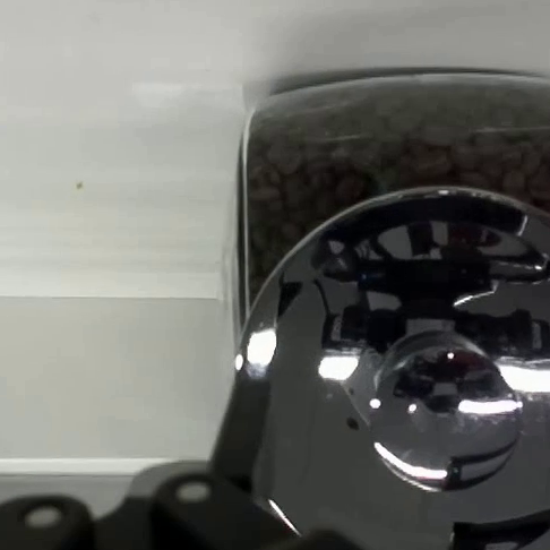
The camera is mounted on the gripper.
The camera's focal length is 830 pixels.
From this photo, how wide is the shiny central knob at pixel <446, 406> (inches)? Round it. Roughly 2 in.
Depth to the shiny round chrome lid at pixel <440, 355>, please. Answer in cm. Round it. Depth: 25 cm.
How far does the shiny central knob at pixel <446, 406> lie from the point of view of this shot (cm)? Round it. Roughly 25 cm from the viewpoint.
